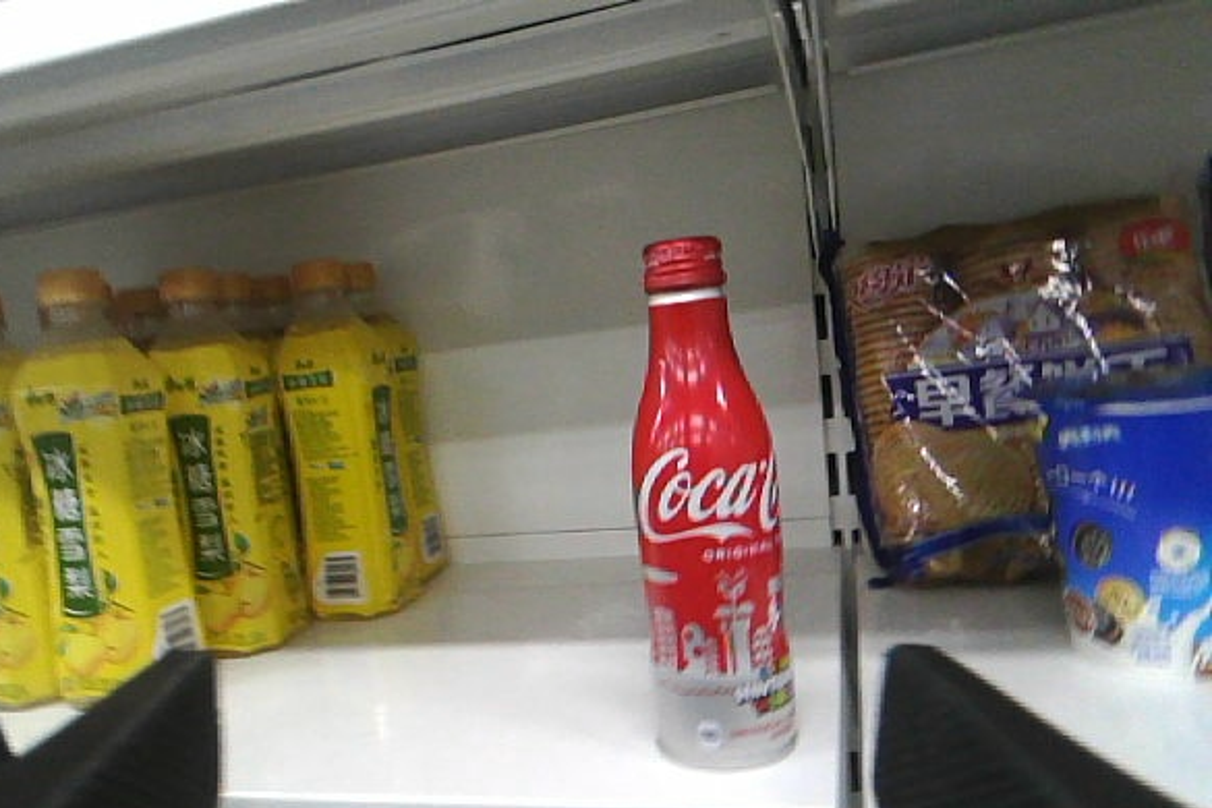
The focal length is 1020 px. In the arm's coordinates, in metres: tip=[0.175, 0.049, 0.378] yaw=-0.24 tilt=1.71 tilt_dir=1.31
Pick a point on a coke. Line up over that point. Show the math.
Coke: at (703, 446)
Where the gripper would land: below the image
Offset right in the image ≈ 0.052 m
Offset up in the image ≈ 0.231 m
Image right, in the arm's axes = (cos(yaw), sin(yaw)) = (cos(-0.24), sin(-0.24)) = (0.971, -0.238)
Image up, in the arm's axes = (-sin(yaw), cos(yaw)) = (0.238, 0.971)
Move = offset right × image right + offset up × image up = 0.052 × (0.971, -0.238) + 0.231 × (0.238, 0.971) = (0.105, 0.212) m
Goal = tip + move = (0.175, 0.049) + (0.105, 0.212) = (0.280, 0.261) m
Length of the move = √(0.105² + 0.212²) = 0.237 m
Lined up before the move (within 0.02 m)? 0.237 ≥ 0.02, so no
